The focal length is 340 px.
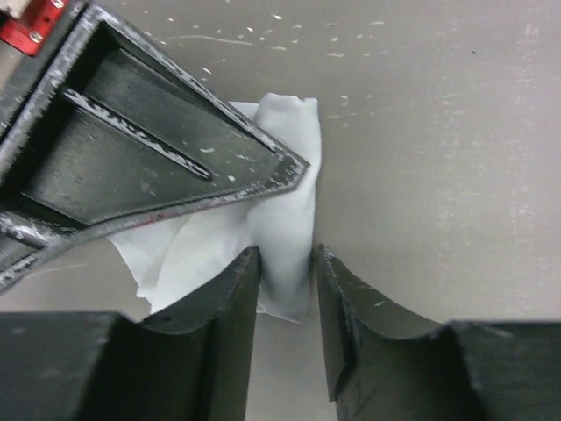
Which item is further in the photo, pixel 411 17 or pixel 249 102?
pixel 249 102

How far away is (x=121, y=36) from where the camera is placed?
92mm

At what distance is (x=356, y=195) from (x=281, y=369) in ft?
0.298

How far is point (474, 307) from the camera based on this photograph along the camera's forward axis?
0.445 ft

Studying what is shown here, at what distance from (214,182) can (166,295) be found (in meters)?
0.087

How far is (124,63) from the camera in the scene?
0.333ft

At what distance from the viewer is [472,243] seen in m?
0.134

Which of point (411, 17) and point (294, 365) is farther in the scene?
point (294, 365)

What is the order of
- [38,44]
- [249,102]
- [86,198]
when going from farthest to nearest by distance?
[249,102]
[86,198]
[38,44]

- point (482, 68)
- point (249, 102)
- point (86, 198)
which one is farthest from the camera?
point (249, 102)

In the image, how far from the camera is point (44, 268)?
20.9 cm

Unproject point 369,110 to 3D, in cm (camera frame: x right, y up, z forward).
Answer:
(3.5, 4.2, 14.3)

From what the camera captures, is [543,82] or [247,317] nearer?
[247,317]

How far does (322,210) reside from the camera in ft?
0.499

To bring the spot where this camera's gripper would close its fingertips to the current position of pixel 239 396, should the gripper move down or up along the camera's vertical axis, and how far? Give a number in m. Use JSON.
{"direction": "down", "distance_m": 0.028}

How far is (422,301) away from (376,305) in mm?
70

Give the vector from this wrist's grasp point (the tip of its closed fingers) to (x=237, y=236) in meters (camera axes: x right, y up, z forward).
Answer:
(-0.023, 0.007, 0.011)

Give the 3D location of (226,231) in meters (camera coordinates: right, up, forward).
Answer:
(-0.028, -0.010, 0.163)

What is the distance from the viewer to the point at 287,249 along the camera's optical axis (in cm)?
14.5

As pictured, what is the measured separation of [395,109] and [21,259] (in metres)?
0.138

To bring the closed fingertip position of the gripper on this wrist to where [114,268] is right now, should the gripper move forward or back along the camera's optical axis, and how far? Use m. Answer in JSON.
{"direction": "forward", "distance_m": 0.042}

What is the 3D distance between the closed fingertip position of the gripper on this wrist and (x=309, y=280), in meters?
0.016

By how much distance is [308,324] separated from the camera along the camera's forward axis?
0.519 ft

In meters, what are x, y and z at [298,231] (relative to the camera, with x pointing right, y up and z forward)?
(0.006, -0.009, 0.144)

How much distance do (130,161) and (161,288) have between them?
0.298ft

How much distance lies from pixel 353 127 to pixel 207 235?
0.278 feet

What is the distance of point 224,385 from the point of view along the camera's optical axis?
69 millimetres
